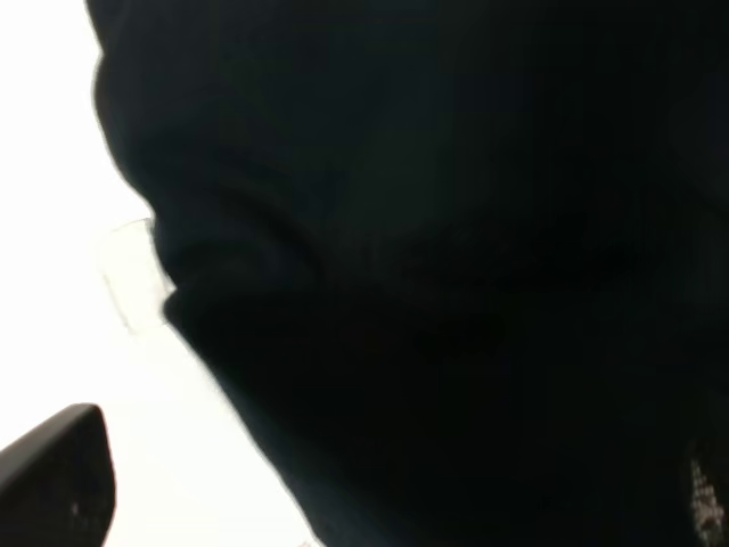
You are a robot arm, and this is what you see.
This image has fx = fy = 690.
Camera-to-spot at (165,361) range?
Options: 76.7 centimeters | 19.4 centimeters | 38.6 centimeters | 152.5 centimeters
19.4 centimeters
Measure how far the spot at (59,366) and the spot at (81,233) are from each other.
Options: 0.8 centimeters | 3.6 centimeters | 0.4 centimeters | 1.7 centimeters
3.6 centimeters
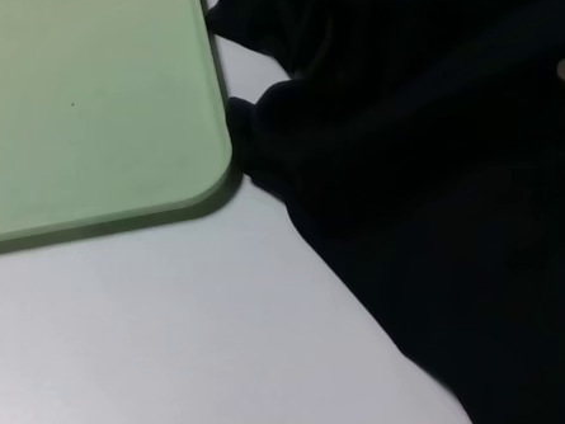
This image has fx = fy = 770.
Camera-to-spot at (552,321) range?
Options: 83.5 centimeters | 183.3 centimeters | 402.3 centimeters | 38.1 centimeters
38.1 centimeters
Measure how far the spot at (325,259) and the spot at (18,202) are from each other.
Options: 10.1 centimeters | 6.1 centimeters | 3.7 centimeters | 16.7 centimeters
16.7 centimeters
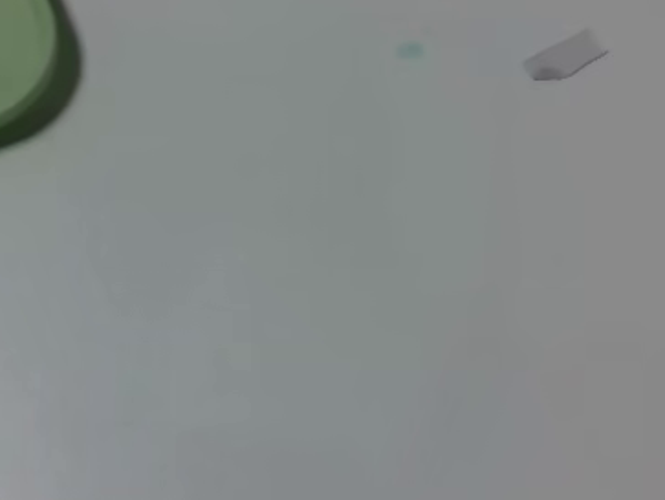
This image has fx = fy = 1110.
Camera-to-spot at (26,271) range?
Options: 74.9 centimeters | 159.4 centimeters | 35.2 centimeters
35.2 centimeters
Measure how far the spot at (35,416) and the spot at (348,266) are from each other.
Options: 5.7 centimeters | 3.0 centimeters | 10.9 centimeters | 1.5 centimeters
10.9 centimeters
